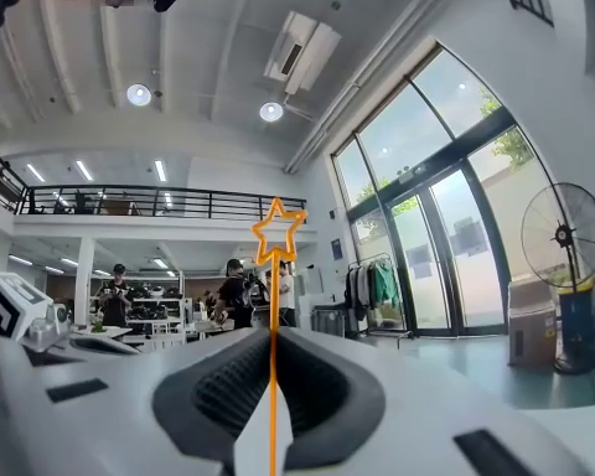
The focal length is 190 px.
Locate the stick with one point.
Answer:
[273,341]

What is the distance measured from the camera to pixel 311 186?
223.23 inches

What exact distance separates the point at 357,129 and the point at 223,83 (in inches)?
149.94

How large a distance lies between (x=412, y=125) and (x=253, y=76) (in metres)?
4.076

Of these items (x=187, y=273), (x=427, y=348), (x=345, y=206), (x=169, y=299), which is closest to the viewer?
(x=427, y=348)

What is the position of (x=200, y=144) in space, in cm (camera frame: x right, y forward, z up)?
(-290.1, 483.9, 287.4)

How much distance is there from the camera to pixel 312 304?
189.19 inches

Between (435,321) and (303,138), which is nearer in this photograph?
(435,321)

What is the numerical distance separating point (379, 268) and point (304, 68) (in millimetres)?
4381

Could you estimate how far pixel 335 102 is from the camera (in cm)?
386.9

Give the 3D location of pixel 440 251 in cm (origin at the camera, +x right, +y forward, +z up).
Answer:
(239.4, 279.4, -22.3)

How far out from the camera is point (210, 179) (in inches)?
187.60

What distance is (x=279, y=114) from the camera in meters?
4.155

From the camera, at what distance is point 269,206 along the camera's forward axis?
530.1 centimetres

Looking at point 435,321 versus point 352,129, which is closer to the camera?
point 435,321

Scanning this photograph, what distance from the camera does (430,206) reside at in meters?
2.954

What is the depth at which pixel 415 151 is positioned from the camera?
313.0 cm

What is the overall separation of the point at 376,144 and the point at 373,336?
4.221m
